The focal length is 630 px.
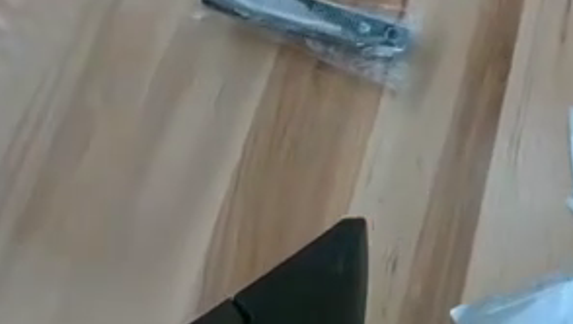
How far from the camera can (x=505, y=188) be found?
206 millimetres

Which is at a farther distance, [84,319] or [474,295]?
[84,319]

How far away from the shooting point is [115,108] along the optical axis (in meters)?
0.26

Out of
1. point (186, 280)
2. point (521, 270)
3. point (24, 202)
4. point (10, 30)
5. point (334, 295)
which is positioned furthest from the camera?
point (10, 30)

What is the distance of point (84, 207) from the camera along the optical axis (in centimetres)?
24.2

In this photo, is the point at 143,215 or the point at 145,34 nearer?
the point at 143,215

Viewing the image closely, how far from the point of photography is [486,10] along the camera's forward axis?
232 mm

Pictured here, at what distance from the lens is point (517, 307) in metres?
0.19

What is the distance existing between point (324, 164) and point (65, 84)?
0.11 metres

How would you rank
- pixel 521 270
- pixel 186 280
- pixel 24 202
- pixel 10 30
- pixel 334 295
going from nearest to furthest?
pixel 334 295, pixel 521 270, pixel 186 280, pixel 24 202, pixel 10 30

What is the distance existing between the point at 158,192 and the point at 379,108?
83 mm

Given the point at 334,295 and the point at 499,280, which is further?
the point at 499,280

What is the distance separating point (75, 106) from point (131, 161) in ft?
0.11

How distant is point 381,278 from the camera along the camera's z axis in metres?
0.21

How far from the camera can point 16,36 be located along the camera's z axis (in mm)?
278

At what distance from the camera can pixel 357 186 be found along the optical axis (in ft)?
0.72

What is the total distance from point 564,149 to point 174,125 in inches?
5.57

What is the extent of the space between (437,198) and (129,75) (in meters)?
0.13

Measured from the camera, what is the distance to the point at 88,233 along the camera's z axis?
9.39 inches

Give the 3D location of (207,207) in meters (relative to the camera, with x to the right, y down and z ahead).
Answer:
(-0.026, 0.016, 0.231)

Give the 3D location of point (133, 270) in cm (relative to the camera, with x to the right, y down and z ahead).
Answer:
(-5.0, 3.6, 22.9)

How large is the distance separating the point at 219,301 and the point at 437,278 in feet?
0.24

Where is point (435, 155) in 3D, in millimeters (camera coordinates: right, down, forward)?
(52, -2, 216)
